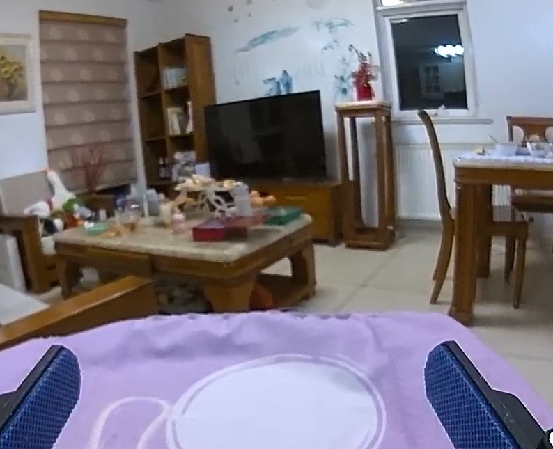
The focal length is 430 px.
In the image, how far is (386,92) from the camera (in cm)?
354.2

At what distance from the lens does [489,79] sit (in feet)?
9.93

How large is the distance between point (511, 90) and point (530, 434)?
11.759ft

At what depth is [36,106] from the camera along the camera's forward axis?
11.222ft

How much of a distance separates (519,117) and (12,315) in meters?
3.35

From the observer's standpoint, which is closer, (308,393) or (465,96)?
(308,393)

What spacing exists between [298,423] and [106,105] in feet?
14.48

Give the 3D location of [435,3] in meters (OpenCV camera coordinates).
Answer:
(1.375, -1.871, 3.158)

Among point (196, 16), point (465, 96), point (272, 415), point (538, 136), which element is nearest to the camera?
point (272, 415)

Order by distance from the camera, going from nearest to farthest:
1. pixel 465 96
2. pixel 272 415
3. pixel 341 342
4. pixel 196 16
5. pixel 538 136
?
pixel 272 415, pixel 341 342, pixel 538 136, pixel 465 96, pixel 196 16

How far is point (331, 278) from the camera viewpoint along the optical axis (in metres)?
2.70

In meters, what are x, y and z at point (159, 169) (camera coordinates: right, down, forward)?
(-1.267, -0.602, 4.552)

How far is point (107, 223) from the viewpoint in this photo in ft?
8.18

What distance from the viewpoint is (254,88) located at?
4096mm

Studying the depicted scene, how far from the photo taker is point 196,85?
13.464ft

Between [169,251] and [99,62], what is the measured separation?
3.06 meters

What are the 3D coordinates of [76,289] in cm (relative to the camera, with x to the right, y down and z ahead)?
(-122.9, 39.8, 245.1)

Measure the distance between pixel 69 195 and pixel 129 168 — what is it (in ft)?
3.48

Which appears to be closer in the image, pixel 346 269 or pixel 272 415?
pixel 272 415

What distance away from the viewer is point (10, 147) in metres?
3.23

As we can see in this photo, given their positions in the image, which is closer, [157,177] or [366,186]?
[366,186]

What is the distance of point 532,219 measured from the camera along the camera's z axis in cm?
314.1

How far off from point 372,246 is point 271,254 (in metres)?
1.50
